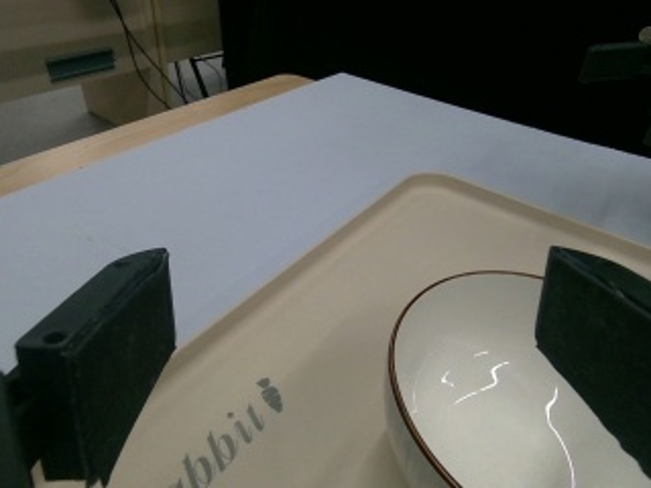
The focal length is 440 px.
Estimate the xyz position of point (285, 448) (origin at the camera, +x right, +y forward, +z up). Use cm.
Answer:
(-1.8, 19.4, -9.0)

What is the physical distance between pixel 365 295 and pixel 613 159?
1.152 ft

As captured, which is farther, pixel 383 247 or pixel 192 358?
pixel 383 247

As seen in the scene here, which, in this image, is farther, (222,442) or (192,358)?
(192,358)

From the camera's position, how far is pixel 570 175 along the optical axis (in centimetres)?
42.6

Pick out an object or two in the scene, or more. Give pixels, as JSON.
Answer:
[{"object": "bowl", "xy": [487, 397]}]

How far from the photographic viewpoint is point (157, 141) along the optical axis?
0.421 metres

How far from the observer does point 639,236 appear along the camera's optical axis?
351 mm

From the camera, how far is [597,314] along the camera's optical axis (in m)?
0.080

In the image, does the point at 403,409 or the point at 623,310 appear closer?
the point at 623,310

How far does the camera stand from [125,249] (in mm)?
293

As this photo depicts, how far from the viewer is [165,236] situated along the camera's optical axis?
1.006 ft

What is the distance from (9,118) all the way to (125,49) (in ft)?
2.437

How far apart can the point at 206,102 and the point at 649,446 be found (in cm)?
55.9

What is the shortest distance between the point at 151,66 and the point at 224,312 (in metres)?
1.470

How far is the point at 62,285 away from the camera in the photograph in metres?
0.262

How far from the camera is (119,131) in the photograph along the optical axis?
0.470 meters

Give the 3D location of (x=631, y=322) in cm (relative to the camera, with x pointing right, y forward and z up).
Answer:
(4.9, 7.2, -1.3)
